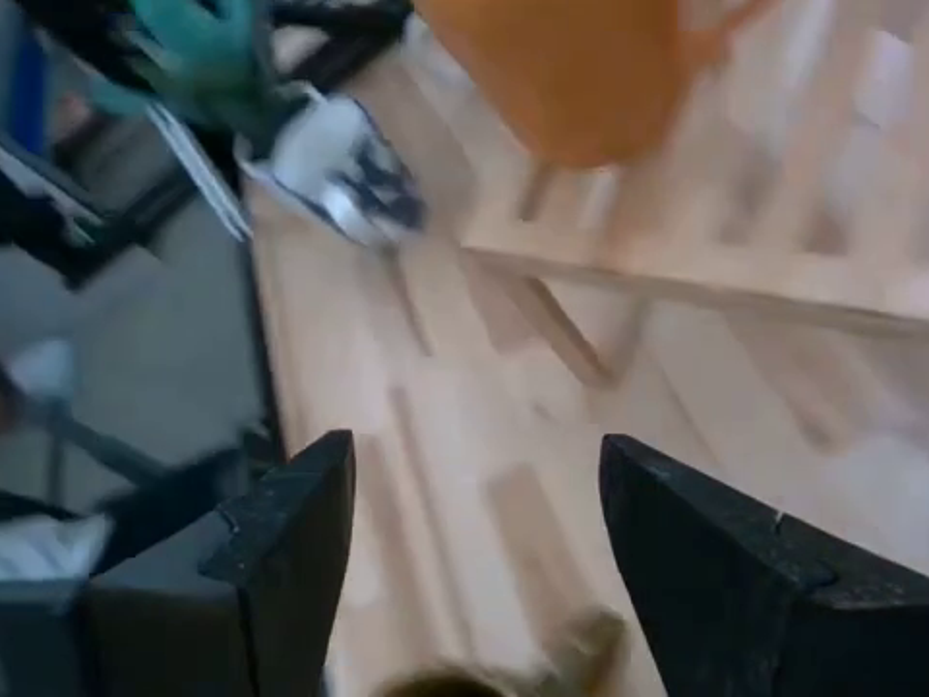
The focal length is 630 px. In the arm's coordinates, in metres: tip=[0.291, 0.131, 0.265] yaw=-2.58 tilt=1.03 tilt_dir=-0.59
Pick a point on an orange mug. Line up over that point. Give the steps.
Orange mug: at (583, 66)
Where the gripper would land: (744, 620)
Offset right in the picture ~ 0.020 m, after correcting for the viewing angle (in raw pixels, the point is left of the landing spot)
Offset up in the picture ~ 0.147 m
Picture right, in the arm's axes = (cos(yaw), sin(yaw)) = (cos(-2.58), sin(-2.58)) = (-0.846, -0.533)
Picture up, in the arm's axes = (-sin(yaw), cos(yaw)) = (0.533, -0.846)
Move = offset right * picture right + offset up * picture up = 0.020 * (-0.846, -0.533) + 0.147 * (0.533, -0.846) = (0.061, -0.135) m
Target = tip + move = (0.291, 0.131) + (0.061, -0.135) = (0.352, -0.004) m
Distance to move = sqrt(0.061**2 + (-0.135)**2) = 0.148 m
Lined up before the move (within 0.02 m)? 0.148 >= 0.02, so no
